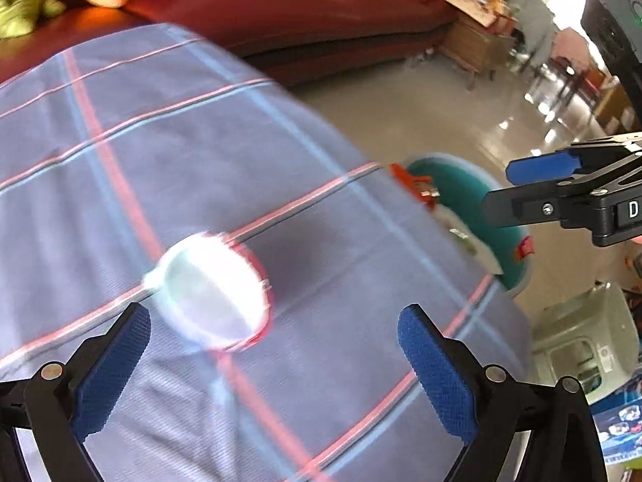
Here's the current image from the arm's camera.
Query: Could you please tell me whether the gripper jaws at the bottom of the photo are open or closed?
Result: The gripper jaws are open, with a clear gap between the two blue pads.
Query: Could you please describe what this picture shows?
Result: A gripper's jaws with blue pads reach over a table covered with a blue-grey checked cloth, where a blurred white cup-like object with a red edge sits, while a teal bin and a light-coloured plastic stool stand on the floor beyond.
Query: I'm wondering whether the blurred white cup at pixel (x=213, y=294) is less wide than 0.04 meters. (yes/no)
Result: no
